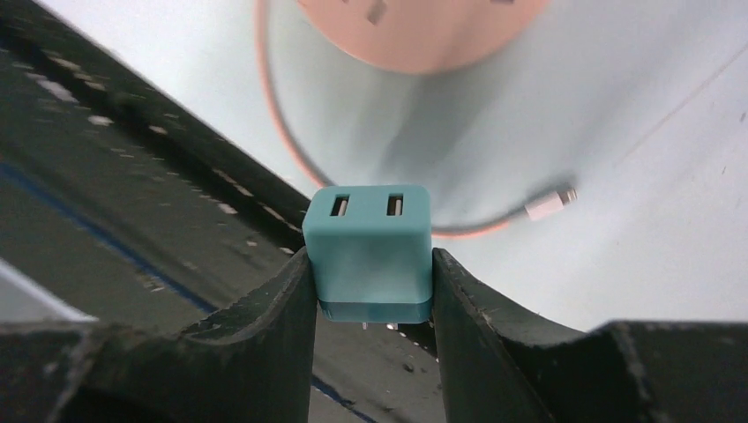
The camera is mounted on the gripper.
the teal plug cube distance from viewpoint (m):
0.113
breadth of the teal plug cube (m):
0.038
